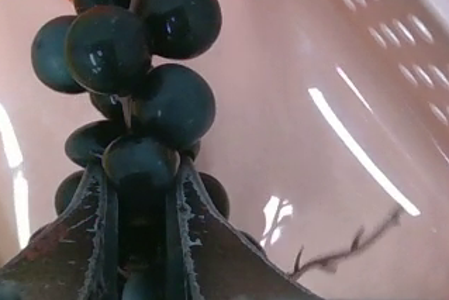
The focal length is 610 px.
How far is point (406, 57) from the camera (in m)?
0.174
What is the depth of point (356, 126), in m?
0.212
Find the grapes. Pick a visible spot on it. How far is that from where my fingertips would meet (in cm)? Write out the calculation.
Where the fingertips would meet: pixel (148, 168), depth: about 14.9 cm
Grapes: pixel (138, 45), depth: about 12.3 cm
Ahead = object depth - fingertip depth = 12.3 - 14.9 = -2.6 cm
Right of the fingertips: about -0.1 cm
Down from the fingertips: about -2.8 cm
Distance = sqrt(ahead^2 + right^2 + down^2) = sqrt((-2.6)^2 + (-0.1)^2 + (-2.8)^2) = 3.8 cm
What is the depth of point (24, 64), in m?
0.231
